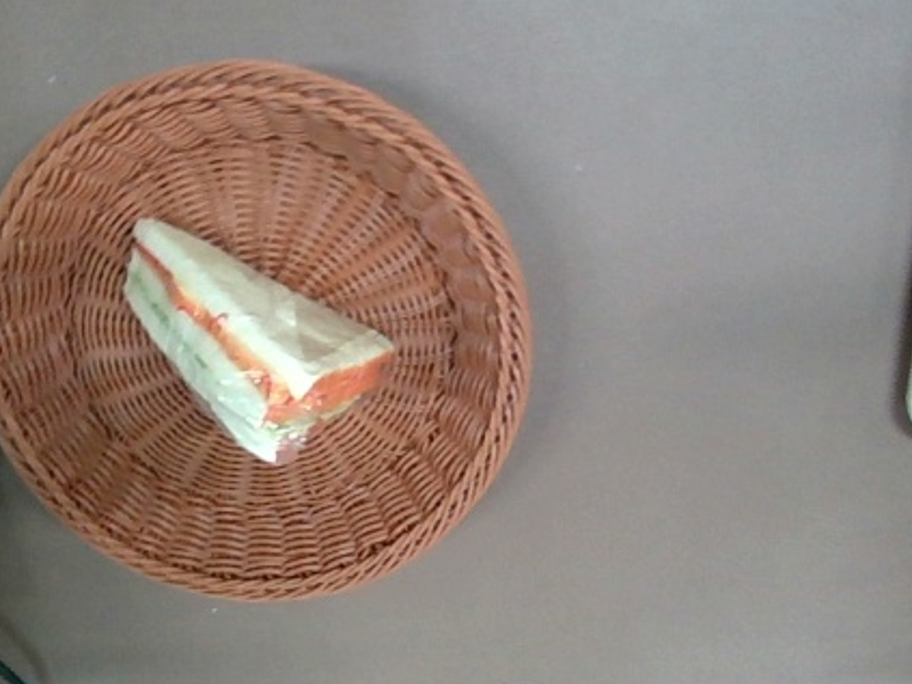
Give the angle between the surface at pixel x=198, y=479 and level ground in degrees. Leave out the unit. 20
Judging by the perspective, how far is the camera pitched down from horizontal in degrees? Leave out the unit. 74
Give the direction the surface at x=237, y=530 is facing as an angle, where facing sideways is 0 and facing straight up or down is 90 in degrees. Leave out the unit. 45
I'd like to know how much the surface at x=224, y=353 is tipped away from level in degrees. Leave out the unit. 30
